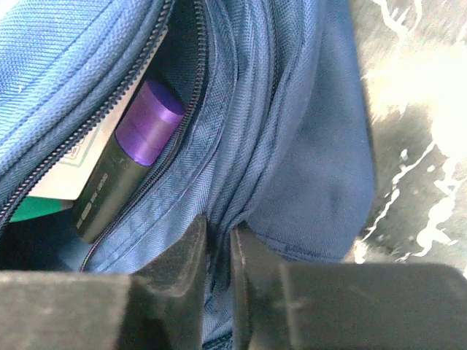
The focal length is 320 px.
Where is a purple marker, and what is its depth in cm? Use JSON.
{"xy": [155, 113], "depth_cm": 13.0}
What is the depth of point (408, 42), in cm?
16.4
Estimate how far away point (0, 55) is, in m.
0.100
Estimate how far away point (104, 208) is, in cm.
15.3
